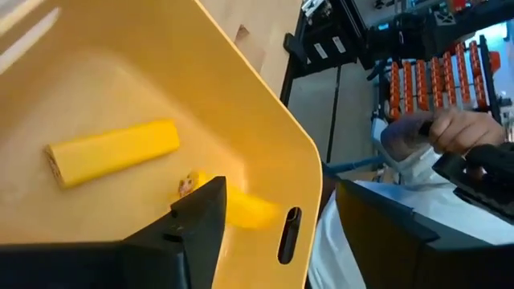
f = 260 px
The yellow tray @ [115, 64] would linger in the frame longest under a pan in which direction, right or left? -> left
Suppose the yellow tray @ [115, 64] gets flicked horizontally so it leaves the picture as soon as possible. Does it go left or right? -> left
